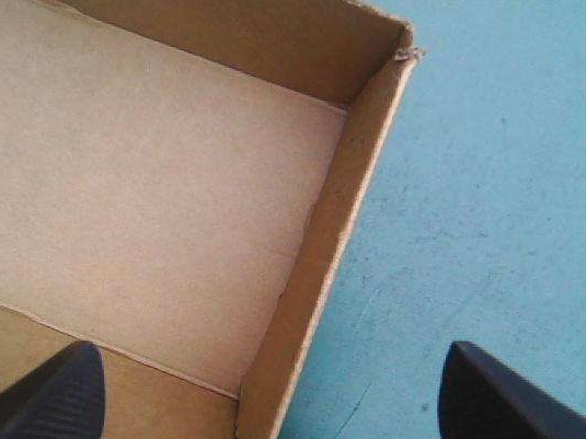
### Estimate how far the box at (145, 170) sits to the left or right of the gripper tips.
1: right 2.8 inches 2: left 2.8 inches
2

